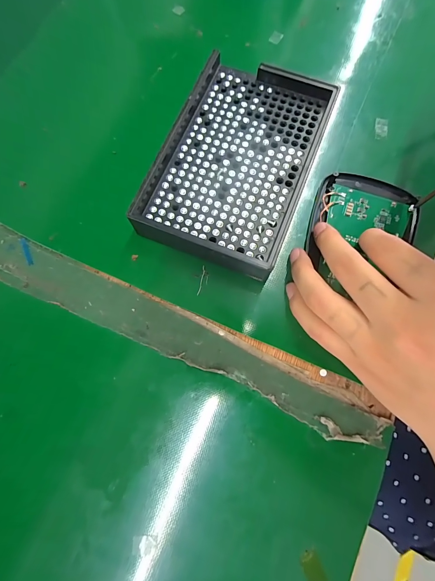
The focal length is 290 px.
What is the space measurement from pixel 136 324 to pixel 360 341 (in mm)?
124

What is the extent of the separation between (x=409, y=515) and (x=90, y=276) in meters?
0.341

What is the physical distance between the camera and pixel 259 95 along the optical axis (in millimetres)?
200

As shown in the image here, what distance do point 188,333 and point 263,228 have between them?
0.255 feet

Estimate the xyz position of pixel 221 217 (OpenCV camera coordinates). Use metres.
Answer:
(0.002, -0.045, 0.177)

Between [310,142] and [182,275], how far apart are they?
0.121 metres

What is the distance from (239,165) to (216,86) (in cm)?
6.6

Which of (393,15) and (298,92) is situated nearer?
(298,92)

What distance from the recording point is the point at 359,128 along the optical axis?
20.9 cm

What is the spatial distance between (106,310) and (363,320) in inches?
5.63

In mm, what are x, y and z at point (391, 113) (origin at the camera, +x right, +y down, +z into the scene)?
(129, -131, 212)

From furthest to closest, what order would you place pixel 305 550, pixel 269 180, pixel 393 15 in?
pixel 393 15 → pixel 269 180 → pixel 305 550

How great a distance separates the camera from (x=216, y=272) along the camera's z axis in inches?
7.19

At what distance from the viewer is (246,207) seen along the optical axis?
0.178 metres

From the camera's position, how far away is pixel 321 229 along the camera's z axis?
0.573ft

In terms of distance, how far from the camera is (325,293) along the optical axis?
0.486 ft

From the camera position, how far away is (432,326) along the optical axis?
11.9cm

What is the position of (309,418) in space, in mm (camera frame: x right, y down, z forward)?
(50, 70, 158)

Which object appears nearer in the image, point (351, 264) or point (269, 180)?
point (351, 264)

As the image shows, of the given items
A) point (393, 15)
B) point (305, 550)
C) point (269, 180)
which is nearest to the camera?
point (305, 550)

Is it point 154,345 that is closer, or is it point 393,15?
point 154,345

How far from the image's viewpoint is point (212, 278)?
182mm

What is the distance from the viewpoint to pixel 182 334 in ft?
0.564
